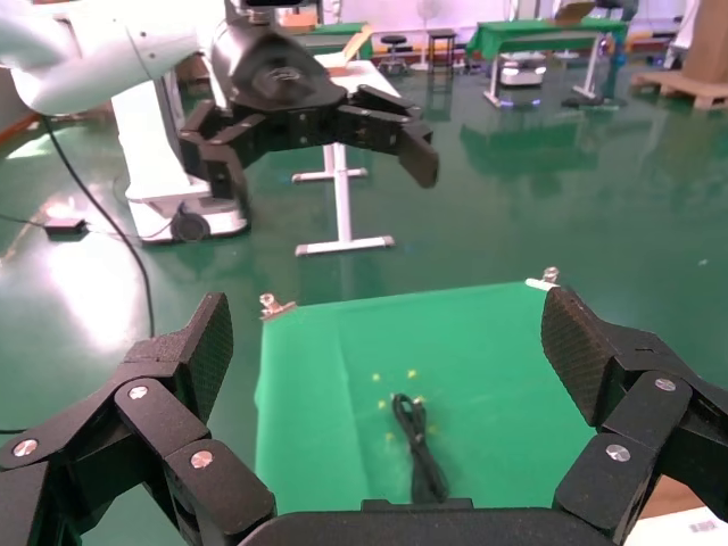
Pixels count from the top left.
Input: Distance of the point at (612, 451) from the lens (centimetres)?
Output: Estimated at 8.1 centimetres.
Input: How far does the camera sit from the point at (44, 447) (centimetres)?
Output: The camera is 8.6 centimetres from the point at (44, 447).
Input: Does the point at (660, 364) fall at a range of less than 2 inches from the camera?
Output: nope
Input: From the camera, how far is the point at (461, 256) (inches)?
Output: 44.0 inches, roughly.
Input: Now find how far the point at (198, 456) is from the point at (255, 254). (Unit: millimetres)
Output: Around 1090 millimetres, point to point.
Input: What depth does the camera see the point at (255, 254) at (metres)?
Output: 1.146 metres from the camera.
